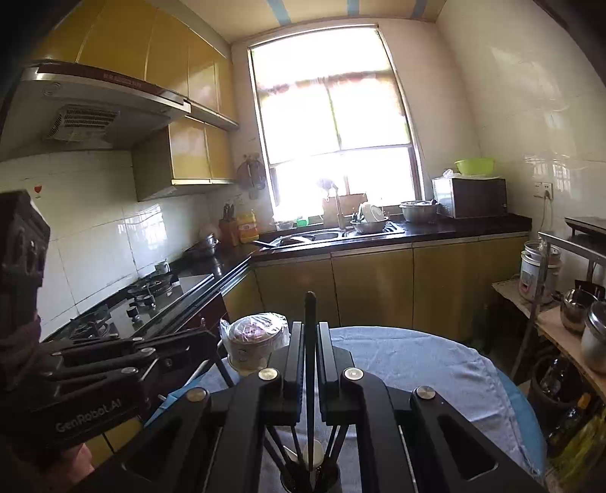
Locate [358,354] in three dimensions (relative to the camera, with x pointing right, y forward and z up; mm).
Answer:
(142, 609, -241)

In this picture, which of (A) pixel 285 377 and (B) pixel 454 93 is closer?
(A) pixel 285 377

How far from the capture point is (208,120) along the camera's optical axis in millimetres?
1216

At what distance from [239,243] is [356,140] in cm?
120.3

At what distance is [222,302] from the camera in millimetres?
925

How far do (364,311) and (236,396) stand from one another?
1.242 metres

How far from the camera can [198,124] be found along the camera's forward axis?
3.798 feet

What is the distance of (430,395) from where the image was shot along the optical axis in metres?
0.068

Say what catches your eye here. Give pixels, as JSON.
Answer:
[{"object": "pale spoon", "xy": [316, 453]}]

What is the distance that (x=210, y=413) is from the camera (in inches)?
2.56

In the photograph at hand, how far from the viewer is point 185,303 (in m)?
0.729

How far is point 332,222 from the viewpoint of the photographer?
1.639 m

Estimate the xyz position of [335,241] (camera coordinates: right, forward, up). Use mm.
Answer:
(151, 1220, 140)

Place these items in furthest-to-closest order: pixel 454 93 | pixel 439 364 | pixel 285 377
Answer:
pixel 454 93, pixel 439 364, pixel 285 377

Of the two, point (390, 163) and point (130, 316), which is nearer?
point (130, 316)

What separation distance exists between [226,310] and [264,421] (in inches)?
36.95

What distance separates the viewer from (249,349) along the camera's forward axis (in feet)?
1.610

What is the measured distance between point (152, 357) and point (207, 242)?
4.884ft
